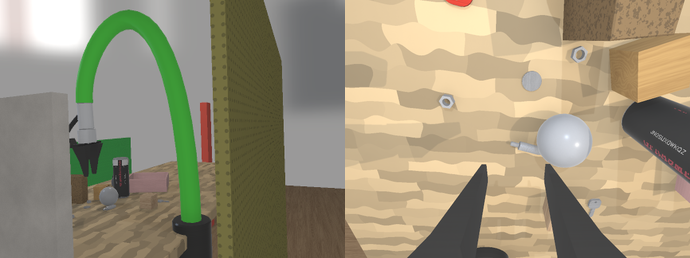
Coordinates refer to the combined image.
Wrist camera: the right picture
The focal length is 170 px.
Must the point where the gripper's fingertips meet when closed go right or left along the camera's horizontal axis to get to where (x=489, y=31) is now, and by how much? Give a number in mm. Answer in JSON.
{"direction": "left", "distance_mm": 25}

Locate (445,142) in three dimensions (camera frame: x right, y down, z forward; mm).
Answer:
(-88, 17, 209)

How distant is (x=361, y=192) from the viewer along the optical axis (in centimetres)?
24.1

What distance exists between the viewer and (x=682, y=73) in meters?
0.14

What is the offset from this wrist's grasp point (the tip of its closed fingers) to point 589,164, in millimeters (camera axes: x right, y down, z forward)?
(101, 23, 133)

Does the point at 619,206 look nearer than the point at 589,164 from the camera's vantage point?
No

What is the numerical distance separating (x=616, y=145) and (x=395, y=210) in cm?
33.4

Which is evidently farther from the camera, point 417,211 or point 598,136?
point 417,211

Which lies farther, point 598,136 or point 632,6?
point 598,136

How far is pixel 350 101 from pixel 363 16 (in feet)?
0.28

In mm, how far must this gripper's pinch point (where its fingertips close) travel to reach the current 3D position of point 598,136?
154

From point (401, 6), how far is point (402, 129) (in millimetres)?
122

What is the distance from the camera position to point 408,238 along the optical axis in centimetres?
29.4

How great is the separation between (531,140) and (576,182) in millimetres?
100

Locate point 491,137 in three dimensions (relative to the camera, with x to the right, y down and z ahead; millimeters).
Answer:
(-33, 10, 208)

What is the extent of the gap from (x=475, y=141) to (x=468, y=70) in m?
0.08

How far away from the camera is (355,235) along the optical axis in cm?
28.4

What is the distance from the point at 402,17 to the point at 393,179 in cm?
19.8

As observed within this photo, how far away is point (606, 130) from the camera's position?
0.21 m

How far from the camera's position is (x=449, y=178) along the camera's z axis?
0.24m

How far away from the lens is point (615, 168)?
241 millimetres

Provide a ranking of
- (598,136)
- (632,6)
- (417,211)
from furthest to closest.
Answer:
(417,211) → (598,136) → (632,6)

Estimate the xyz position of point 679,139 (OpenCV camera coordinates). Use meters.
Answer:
(0.128, 0.008, 0.135)

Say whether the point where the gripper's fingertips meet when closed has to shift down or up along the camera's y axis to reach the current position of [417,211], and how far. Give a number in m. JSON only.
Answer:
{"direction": "down", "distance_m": 0.103}

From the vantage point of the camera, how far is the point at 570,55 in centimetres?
16.9

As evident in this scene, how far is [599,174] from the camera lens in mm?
245

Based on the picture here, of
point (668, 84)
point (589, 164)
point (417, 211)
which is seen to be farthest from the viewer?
point (417, 211)
